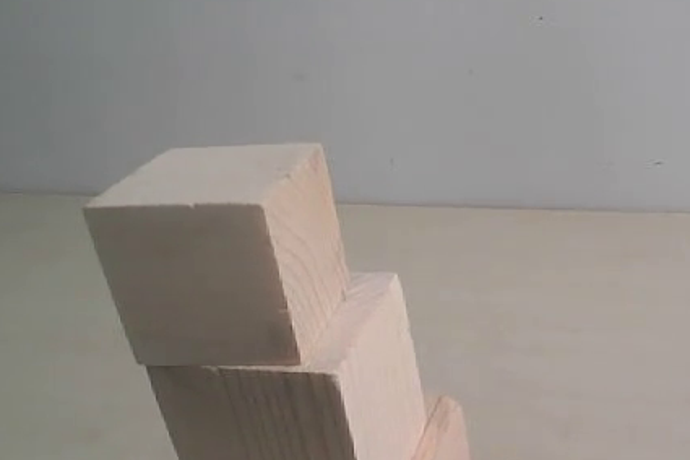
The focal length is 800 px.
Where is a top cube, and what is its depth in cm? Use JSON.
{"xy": [216, 241], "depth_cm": 16.2}
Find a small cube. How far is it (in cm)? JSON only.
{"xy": [289, 449], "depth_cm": 18.5}
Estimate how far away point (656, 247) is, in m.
0.625
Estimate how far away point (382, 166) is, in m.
0.739
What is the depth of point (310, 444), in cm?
18.2
